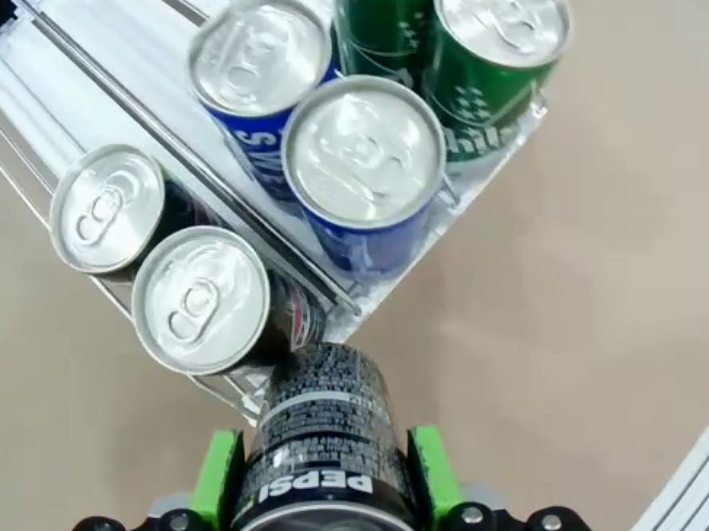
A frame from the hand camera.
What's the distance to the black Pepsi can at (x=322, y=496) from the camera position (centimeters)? The range from the camera to the black Pepsi can at (x=322, y=496) is 10.0 cm.
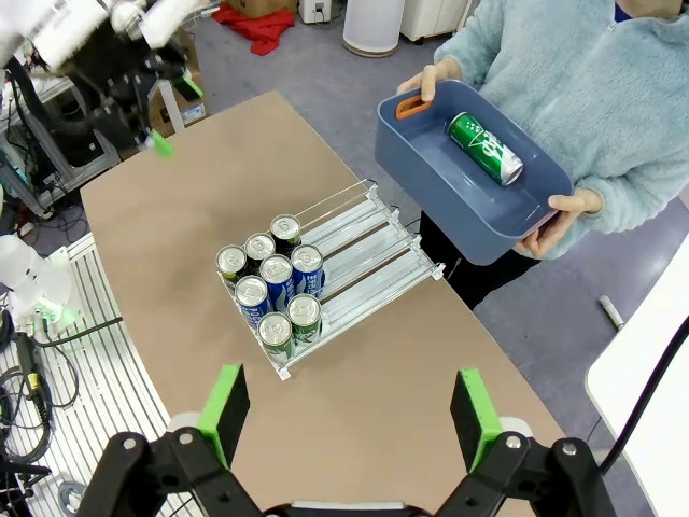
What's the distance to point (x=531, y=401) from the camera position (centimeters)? The range from the camera to point (x=531, y=401) is 67.0 cm.
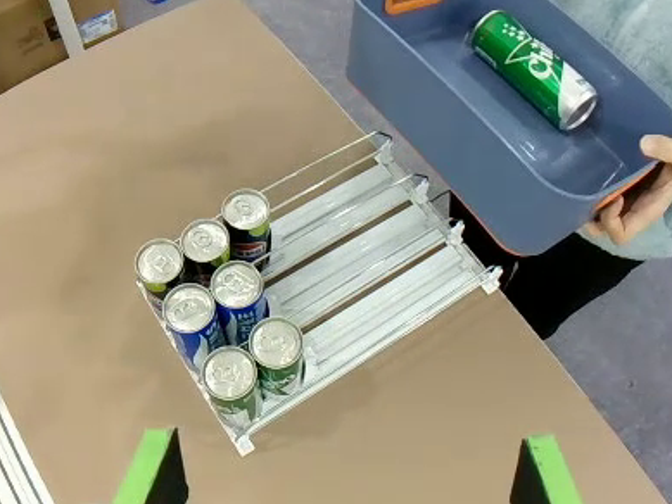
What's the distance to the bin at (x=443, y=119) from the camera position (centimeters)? The range from the camera to the bin at (x=443, y=119) is 50.8 cm.
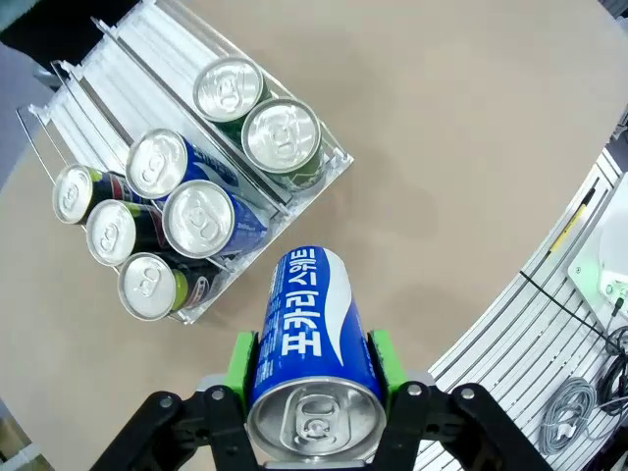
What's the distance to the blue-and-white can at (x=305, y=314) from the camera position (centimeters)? The range from the camera to the blue-and-white can at (x=305, y=314) is 14.0 cm.
